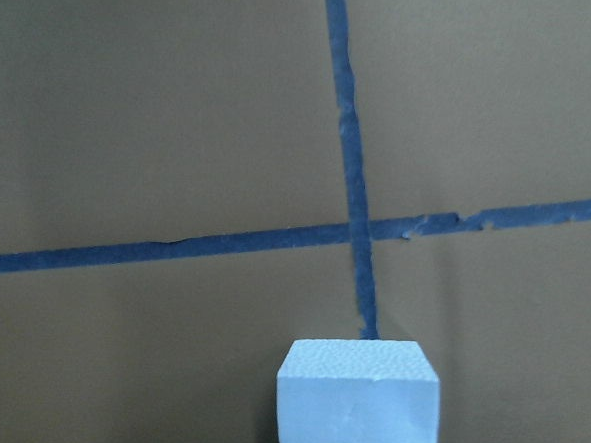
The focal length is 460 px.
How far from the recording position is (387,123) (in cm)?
22.7

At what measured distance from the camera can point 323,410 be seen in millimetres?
173

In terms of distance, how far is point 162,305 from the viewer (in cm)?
23.9

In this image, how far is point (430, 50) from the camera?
0.740 ft

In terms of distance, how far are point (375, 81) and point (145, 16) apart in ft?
0.407

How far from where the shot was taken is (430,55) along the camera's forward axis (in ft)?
0.739

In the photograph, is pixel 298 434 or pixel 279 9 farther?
pixel 279 9

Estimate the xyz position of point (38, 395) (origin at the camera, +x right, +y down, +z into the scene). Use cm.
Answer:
(-13.5, 9.2, 24.6)

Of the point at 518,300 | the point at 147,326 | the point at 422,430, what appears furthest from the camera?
the point at 147,326

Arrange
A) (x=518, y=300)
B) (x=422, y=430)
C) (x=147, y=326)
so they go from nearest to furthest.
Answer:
(x=422, y=430)
(x=518, y=300)
(x=147, y=326)

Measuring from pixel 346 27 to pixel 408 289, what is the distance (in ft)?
0.439

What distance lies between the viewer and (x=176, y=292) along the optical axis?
0.782 ft

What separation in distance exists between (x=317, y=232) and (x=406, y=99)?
7.9 cm

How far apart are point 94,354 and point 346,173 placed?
16.0cm

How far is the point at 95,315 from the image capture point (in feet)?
0.797

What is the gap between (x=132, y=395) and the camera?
241 millimetres

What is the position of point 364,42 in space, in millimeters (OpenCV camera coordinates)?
(34, -89, 229)

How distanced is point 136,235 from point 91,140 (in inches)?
2.18

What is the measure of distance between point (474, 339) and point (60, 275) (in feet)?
0.699

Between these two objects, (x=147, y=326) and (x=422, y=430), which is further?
(x=147, y=326)

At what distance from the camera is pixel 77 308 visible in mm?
244

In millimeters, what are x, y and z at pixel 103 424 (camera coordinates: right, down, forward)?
(-100, 105, 242)
